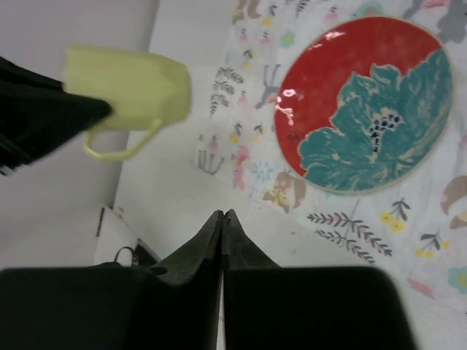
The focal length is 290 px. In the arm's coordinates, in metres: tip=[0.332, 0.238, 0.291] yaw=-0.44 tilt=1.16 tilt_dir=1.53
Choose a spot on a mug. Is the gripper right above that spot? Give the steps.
Mug: at (144, 85)
Going straight down, the gripper lands at: (377, 213)
Gap right in the image ≈ -0.129 m
Gap up in the image ≈ 0.122 m
Image right, in the arm's axes = (cos(yaw), sin(yaw)) = (cos(-0.44), sin(-0.44)) = (0.905, -0.426)
Image up, in the arm's axes = (-sin(yaw), cos(yaw)) = (0.426, 0.905)
Move = gap right * image right + gap up * image up = -0.129 * (0.905, -0.426) + 0.122 * (0.426, 0.905) = (-0.065, 0.165) m
New position = tip + move = (0.332, 0.238) + (-0.065, 0.165) = (0.267, 0.403) m
Length of the move = sqrt((-0.065)^2 + 0.165^2) = 0.177 m
Lined up (within 0.02 m)? 0.177 >= 0.02, so no
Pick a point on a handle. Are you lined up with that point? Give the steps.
Handle: at (107, 157)
Going straight down, the gripper lands at: (377, 213)
Gap right in the image ≈ -0.164 m
Gap up in the image ≈ 0.055 m
Image right, in the arm's axes = (cos(yaw), sin(yaw)) = (cos(-0.44), sin(-0.44)) = (0.905, -0.426)
Image up, in the arm's axes = (-sin(yaw), cos(yaw)) = (0.426, 0.905)
Move = gap right * image right + gap up * image up = -0.164 * (0.905, -0.426) + 0.055 * (0.426, 0.905) = (-0.125, 0.120) m
New position = tip + move = (0.332, 0.238) + (-0.125, 0.120) = (0.207, 0.358) m
Length of the move = sqrt((-0.125)^2 + 0.120^2) = 0.173 m
Lined up (within 0.02 m)? 0.173 >= 0.02, so no
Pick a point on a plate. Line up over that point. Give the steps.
Plate: at (363, 105)
Going straight down, the gripper lands at: (377, 213)
Gap right in the image ≈ -0.003 m
Gap up in the image ≈ 0.132 m
Image right, in the arm's axes = (cos(yaw), sin(yaw)) = (cos(-0.44), sin(-0.44)) = (0.905, -0.426)
Image up, in the arm's axes = (-sin(yaw), cos(yaw)) = (0.426, 0.905)
Move = gap right * image right + gap up * image up = -0.003 * (0.905, -0.426) + 0.132 * (0.426, 0.905) = (0.054, 0.121) m
New position = tip + move = (0.332, 0.238) + (0.054, 0.121) = (0.386, 0.359) m
Length of the move = sqrt(0.054^2 + 0.121^2) = 0.133 m
Lined up already (within 0.02 m)? 0.133 >= 0.02, so no
